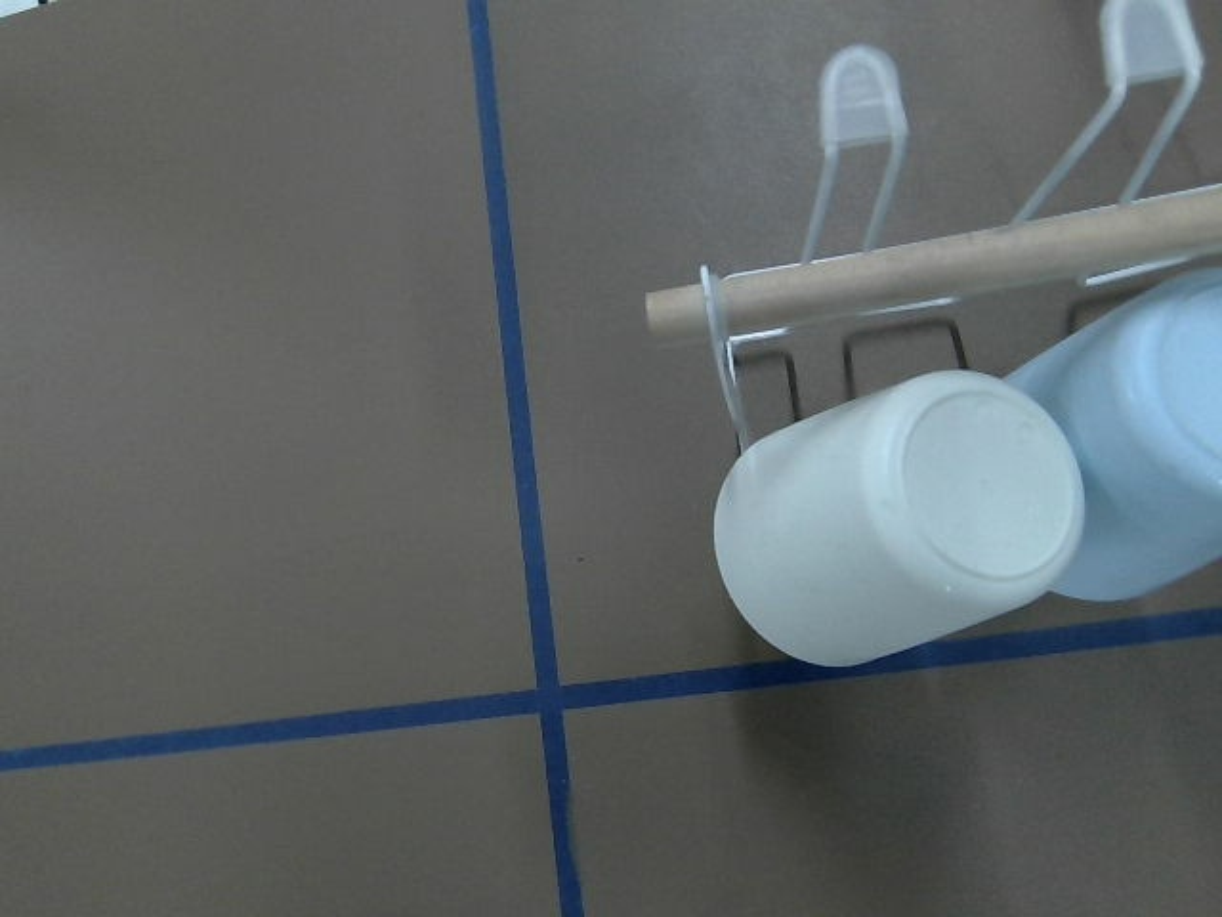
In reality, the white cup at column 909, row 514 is 2.4 in wide.
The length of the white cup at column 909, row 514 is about 4.0 in.
